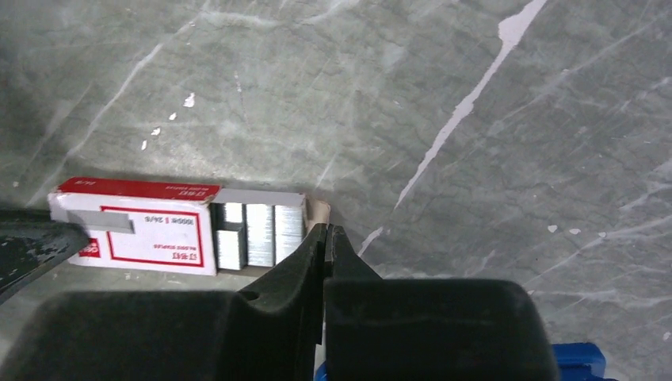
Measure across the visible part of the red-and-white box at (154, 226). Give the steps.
Actual size ≈ 6.6 cm
Edge pixels: (63, 221), (211, 230)
Size in pixels = √((211 − 63)² + (230 − 221)²) = 148 px
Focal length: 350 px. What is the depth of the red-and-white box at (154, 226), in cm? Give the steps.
Depth = focal length × actual size / size in pixels = 350 × 6.6 / 148 = 15.6 cm
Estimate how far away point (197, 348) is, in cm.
3.1
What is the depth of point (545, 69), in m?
0.139
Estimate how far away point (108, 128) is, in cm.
15.1
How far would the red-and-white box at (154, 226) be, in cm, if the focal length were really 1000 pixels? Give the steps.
Depth = focal length × actual size / size in pixels = 1000 × 6.6 / 148 = 44.6 cm
